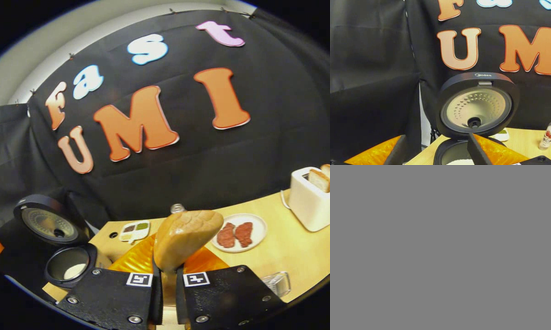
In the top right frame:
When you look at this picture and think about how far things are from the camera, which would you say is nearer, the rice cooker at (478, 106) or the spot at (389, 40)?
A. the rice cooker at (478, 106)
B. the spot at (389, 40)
A.

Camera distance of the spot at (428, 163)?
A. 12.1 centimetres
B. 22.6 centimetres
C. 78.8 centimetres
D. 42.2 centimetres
D.

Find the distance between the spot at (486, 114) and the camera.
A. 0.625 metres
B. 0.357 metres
B.

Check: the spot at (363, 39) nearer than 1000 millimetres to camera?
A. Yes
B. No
A.

